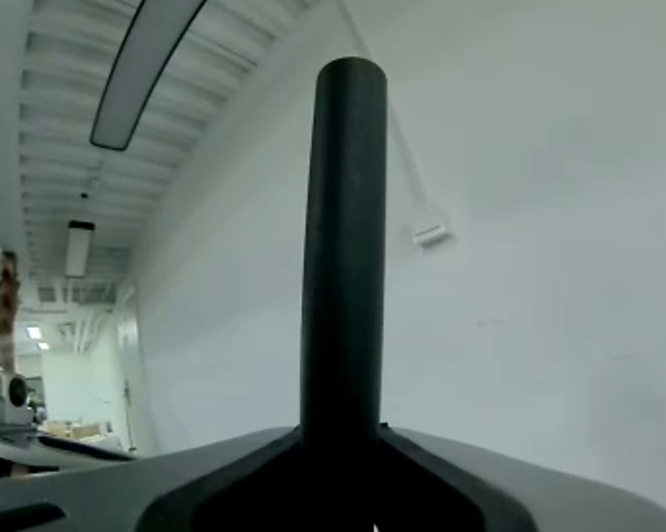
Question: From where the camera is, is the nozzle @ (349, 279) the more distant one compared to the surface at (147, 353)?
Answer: No

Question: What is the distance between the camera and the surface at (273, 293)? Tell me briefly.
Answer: The camera depth at the surface at (273, 293) is 1135 mm.

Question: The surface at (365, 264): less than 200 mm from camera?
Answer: Yes

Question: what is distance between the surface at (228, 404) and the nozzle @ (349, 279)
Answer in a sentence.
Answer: Measured in 3D, the distance from the surface at (228, 404) to the nozzle @ (349, 279) is 1523 mm.

